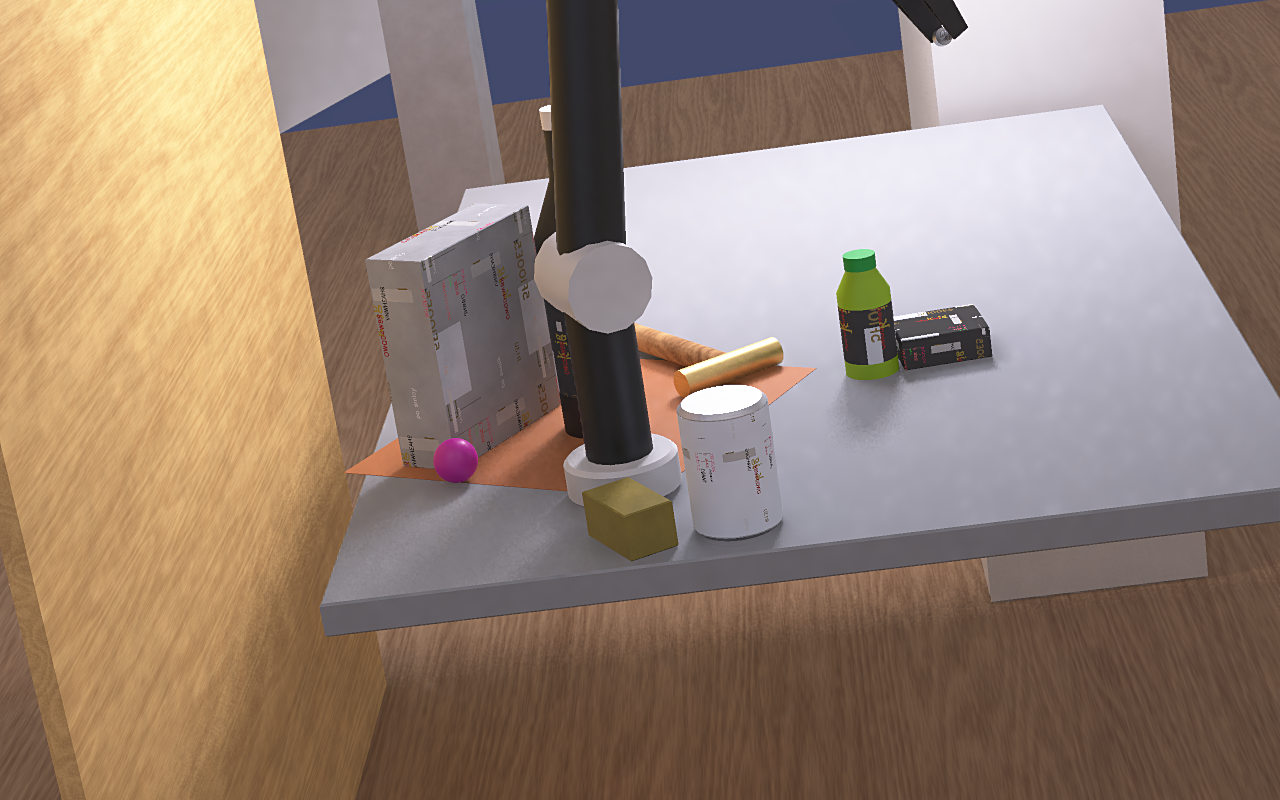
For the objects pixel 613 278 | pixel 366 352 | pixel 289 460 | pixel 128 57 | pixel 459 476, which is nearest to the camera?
pixel 613 278

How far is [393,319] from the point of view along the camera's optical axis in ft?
7.648

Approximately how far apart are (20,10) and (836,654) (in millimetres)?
1585

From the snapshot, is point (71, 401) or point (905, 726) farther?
point (905, 726)

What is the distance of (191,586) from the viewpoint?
102.21 inches

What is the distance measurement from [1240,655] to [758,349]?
109.3 cm

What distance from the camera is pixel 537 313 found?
2444 millimetres

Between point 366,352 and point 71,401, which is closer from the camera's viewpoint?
point 71,401

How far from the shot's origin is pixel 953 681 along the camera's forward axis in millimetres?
3335

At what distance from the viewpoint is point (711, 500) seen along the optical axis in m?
2.103

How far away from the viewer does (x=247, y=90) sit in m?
3.156

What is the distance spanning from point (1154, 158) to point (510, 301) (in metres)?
1.216

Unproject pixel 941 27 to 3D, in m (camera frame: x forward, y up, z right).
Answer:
(2.279, 0.324, 0.262)

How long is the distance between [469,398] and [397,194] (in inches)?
150.51

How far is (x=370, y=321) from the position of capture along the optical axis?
5.197m

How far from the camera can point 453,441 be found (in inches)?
91.16

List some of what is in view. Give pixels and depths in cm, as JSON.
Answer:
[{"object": "block", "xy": [630, 518], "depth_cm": 209.3}, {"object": "can", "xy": [730, 462], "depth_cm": 208.6}]

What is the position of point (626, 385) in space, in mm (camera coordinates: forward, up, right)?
(2196, 12, -11)
